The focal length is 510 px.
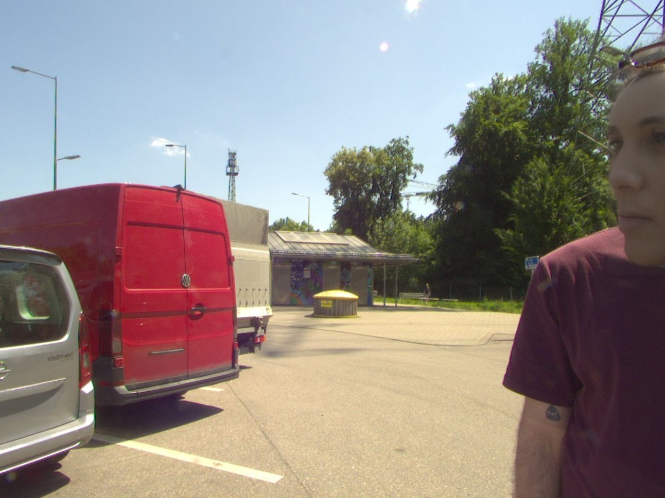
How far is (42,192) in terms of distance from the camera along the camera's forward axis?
5493mm

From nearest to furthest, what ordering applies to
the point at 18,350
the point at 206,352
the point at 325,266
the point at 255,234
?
the point at 18,350 < the point at 206,352 < the point at 255,234 < the point at 325,266

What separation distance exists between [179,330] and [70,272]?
1.47 m

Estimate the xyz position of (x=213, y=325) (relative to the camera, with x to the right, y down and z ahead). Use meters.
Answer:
(-1.37, 0.85, 5.69)

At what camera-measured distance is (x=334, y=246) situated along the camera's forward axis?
30721mm

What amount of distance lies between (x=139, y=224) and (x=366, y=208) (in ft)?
207

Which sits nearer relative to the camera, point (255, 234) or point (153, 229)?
point (153, 229)

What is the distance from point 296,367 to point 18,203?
5.39m

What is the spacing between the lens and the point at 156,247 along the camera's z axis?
5.08 m

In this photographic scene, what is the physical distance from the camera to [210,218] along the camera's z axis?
586cm

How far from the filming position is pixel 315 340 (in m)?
14.0

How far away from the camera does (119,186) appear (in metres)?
4.85

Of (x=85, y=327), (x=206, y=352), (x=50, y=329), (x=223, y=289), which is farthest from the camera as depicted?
(x=223, y=289)

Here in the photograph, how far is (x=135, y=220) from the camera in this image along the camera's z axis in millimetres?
4893

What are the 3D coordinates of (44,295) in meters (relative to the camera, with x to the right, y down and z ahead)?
(-2.16, 0.33, 3.56)

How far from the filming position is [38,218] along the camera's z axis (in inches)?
212

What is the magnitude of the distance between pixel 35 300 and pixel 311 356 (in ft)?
25.6

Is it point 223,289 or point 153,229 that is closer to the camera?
point 153,229

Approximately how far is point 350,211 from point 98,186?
61.6 meters

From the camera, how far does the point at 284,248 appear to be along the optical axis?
94.0ft

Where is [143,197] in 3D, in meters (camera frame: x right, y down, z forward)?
(-1.93, -0.52, 5.02)

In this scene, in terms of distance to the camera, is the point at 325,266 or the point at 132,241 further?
the point at 325,266

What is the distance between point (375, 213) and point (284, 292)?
37105mm
